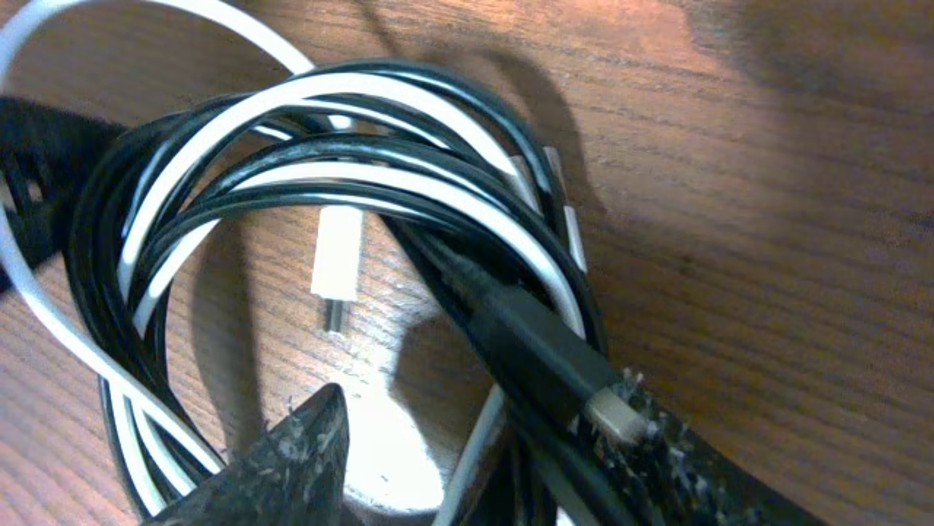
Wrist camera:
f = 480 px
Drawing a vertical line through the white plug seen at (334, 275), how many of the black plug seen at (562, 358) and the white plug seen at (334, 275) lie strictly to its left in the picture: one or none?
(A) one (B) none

B

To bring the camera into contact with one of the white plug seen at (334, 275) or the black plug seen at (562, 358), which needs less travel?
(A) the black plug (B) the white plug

A

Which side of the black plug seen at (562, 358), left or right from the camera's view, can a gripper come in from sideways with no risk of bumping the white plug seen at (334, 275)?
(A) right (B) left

A

